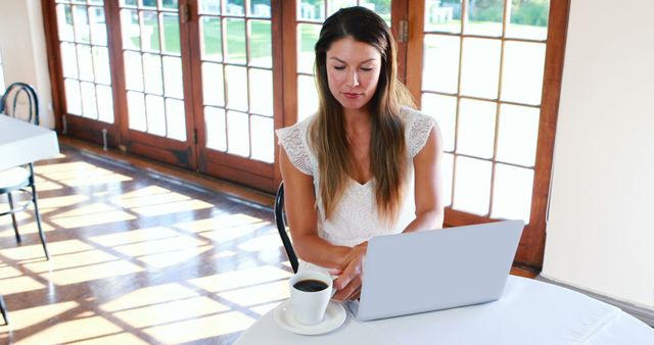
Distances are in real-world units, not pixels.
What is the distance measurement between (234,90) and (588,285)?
2422 mm

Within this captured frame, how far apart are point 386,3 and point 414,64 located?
1.16ft

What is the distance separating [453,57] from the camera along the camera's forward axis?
124 inches

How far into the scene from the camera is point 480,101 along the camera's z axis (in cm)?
313

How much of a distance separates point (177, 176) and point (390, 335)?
11.7 ft

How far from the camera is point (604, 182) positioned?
2.68 m

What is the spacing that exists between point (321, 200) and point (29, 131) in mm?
1713

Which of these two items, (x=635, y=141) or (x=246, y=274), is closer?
(x=635, y=141)

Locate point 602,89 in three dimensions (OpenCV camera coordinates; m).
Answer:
(1.10, -0.33, 2.61)

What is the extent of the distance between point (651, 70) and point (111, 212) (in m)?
2.98

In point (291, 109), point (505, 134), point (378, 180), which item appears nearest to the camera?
point (378, 180)

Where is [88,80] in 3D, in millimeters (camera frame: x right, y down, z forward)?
(-1905, -738, 5195)

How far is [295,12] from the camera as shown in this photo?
12.1 feet

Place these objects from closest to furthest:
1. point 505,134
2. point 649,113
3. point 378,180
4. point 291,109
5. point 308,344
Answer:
point 308,344
point 378,180
point 649,113
point 505,134
point 291,109

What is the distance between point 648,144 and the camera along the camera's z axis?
8.32 feet

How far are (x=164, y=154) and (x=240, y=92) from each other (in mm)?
965

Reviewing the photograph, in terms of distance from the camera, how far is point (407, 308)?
123 cm

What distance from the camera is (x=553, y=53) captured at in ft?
9.19

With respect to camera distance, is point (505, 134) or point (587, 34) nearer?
point (587, 34)

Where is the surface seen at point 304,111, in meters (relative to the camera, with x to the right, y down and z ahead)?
(-0.14, -0.36, 3.86)

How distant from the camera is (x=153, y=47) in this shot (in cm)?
460

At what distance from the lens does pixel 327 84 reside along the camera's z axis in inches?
65.2

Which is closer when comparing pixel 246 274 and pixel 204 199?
pixel 246 274
